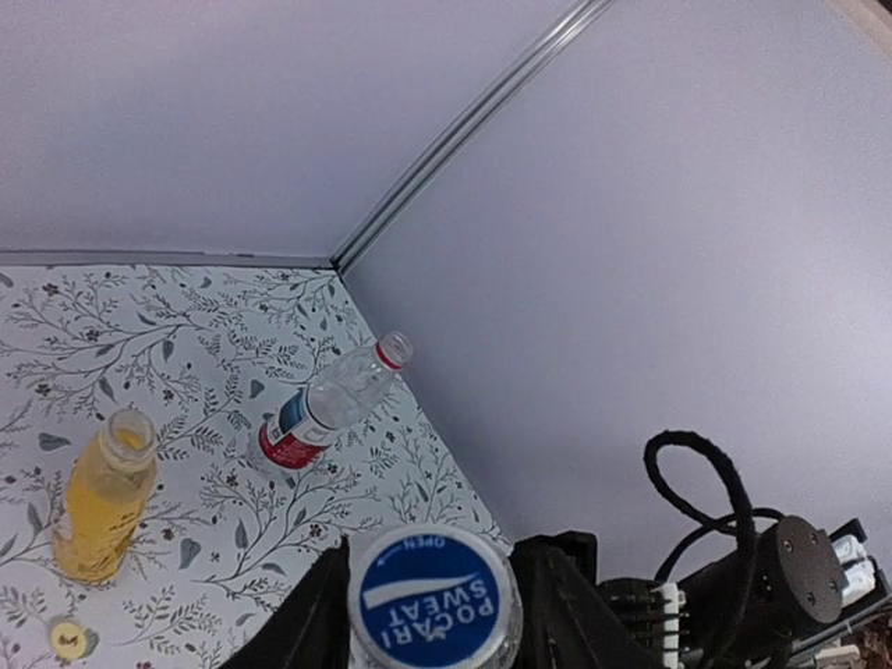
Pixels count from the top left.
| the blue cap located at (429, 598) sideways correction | left: 0.2cm |
